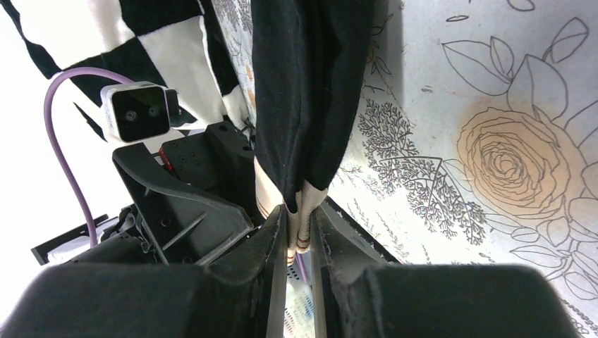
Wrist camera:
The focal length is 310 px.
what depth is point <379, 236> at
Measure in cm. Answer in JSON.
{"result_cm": 22.0}
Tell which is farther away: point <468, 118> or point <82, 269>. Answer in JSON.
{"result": "point <468, 118>"}
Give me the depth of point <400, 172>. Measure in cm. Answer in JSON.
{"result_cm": 15.6}
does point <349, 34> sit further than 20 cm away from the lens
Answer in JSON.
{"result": false}
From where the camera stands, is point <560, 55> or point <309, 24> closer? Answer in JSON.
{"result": "point <560, 55>"}
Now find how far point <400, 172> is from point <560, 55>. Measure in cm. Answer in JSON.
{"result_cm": 9.0}
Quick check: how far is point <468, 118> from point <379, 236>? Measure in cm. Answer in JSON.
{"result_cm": 13.4}
